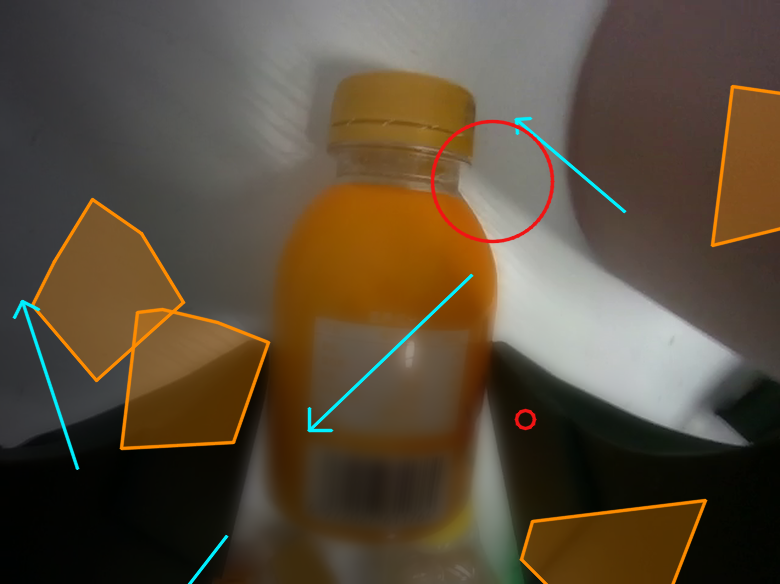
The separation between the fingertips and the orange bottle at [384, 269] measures 4.4 cm.
